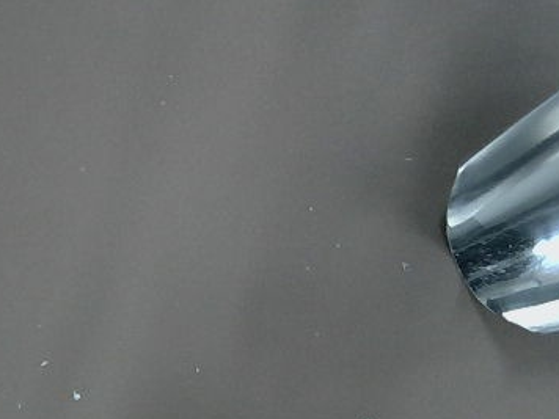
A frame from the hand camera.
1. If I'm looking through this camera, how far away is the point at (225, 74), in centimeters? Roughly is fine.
Around 31 centimeters
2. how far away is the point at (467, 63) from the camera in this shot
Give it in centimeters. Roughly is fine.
Around 30 centimeters
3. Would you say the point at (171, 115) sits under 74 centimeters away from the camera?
Yes
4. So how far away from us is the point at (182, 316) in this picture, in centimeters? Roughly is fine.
Around 30 centimeters
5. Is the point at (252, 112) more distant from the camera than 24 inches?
No
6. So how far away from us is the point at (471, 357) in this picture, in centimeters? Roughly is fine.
Around 28 centimeters
